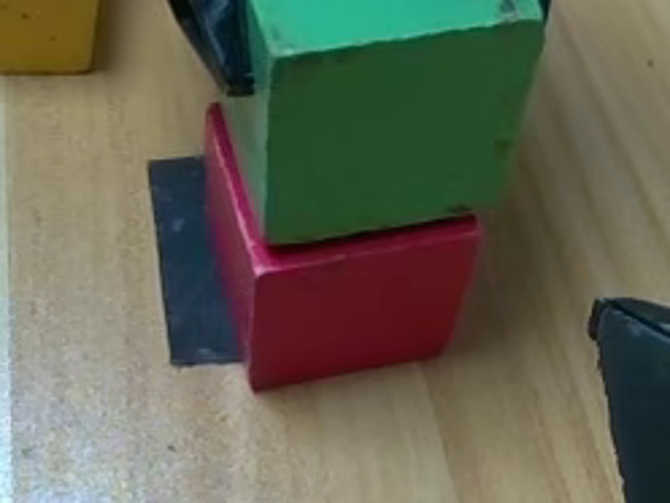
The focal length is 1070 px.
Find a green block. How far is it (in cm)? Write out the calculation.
Location: (395, 20)
Opposite edges: (255, 65), (542, 37)
Size in the image = √((542 - 255)² + (65 - 37)²) = 288 px
Physical size ≈ 4.1 cm
Depth = focal length × physical size / size in the image = 1070 × 4.1 / 288 = 15.2 cm
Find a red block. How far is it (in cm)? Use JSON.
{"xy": [366, 298], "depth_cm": 18.8}
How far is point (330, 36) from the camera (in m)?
0.145
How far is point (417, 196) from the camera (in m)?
0.170
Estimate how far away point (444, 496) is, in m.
0.193
